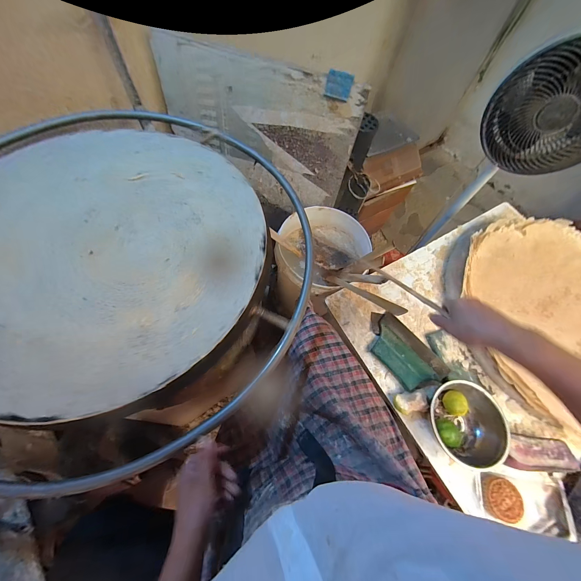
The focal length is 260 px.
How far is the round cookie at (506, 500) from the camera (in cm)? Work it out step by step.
Opposite edges: (504, 478), (504, 522)
Physical size ≈ 8.8 cm
Apparent size = 522 - 478 = 44 px
Distance = focal length * physical size / apparent size = 260 * 8.8 / 44 = 52.0 cm
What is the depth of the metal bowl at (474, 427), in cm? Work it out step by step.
Opposite edges: (470, 381), (470, 469)
Physical size ≈ 19.2 cm
Apparent size = 469 - 381 = 88 px
Distance = focal length * physical size / apparent size = 260 * 19.2 / 88 = 56.7 cm
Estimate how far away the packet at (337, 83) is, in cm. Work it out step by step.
Opposite edges: (343, 71), (335, 100)
Physical size ≈ 7.6 cm
Apparent size = sqrt((343 - 335)^2 + (100 - 71)^2) = 30 px
Distance = focal length * physical size / apparent size = 260 * 7.6 / 30 = 65.9 cm
